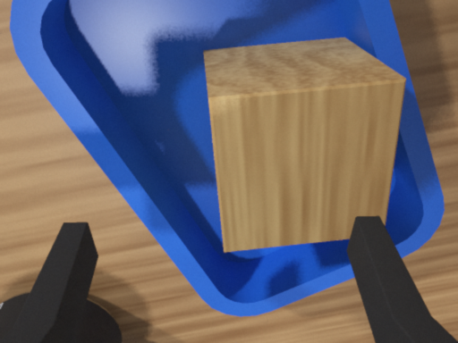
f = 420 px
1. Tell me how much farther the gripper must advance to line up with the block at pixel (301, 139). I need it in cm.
1.6cm
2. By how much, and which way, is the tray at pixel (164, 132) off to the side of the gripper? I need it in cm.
2.2cm left
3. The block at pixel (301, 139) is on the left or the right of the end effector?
right
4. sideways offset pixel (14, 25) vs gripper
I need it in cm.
5.7cm left
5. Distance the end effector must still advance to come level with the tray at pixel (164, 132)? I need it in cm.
6.0cm
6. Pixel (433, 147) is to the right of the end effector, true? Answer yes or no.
yes
